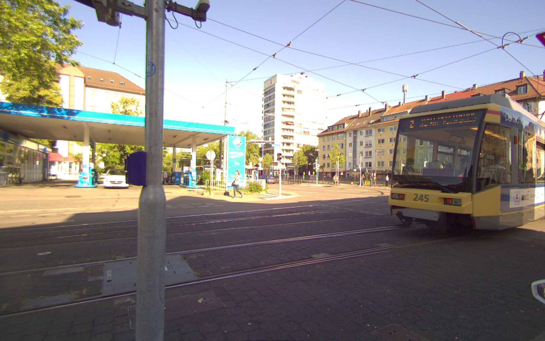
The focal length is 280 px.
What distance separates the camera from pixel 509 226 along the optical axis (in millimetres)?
7579

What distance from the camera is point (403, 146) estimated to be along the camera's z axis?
8216mm

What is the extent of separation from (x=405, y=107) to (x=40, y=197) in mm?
16485

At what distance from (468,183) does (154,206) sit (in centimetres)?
1064

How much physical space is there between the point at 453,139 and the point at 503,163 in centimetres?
403

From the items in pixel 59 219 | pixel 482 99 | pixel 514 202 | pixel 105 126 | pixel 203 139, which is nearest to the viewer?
pixel 482 99

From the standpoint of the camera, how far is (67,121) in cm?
2058

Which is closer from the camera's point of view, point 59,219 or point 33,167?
point 59,219

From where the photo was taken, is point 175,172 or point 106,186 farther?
point 175,172

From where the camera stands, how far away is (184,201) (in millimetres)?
14304

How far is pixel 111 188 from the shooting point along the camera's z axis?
1854 centimetres

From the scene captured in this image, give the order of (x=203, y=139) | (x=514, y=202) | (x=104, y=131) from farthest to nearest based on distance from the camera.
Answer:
1. (x=203, y=139)
2. (x=104, y=131)
3. (x=514, y=202)

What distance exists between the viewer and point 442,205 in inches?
225

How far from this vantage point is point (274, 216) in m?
8.73

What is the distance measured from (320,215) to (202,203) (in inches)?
235

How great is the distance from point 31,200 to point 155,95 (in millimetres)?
15381

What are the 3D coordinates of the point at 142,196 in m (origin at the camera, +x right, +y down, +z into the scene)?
(-7.15, 1.25, 15.08)

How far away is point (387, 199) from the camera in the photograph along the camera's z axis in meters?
6.63

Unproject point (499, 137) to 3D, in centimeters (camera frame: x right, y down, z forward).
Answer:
(510, -77, 634)

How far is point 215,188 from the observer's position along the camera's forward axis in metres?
18.2

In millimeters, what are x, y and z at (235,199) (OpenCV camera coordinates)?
(-2153, 1425, 15336)

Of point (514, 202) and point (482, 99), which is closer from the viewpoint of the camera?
point (482, 99)

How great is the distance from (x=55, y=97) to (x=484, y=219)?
183 feet
